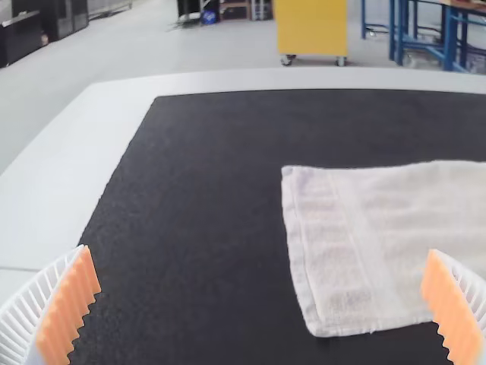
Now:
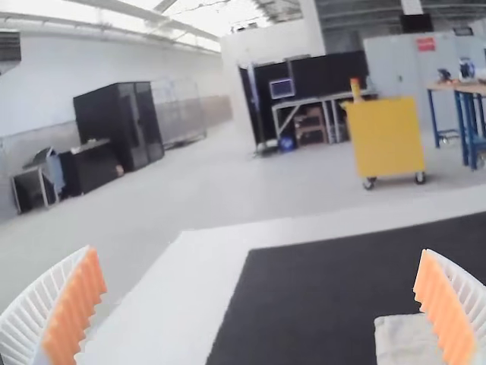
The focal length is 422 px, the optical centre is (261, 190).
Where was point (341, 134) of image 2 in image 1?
[265, 13]
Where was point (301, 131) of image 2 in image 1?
[225, 7]
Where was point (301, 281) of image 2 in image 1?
[205, 126]
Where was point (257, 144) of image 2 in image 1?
[180, 15]
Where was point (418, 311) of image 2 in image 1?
[331, 166]
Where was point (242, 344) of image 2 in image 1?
[137, 186]
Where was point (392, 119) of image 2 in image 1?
[320, 3]
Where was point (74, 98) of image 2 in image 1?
out of view
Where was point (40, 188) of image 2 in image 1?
out of view
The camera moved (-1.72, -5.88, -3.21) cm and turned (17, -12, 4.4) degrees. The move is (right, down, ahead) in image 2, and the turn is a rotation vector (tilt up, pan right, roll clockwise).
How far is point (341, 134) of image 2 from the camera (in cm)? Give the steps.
Match in image 1: (265, 13)
Lens distortion: too large to triangulate
Estimated depth ≈ 659.2 cm
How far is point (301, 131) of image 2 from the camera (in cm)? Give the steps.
Match in image 1: (225, 7)
Lens distortion: too large to triangulate
Estimated depth ≈ 677.8 cm
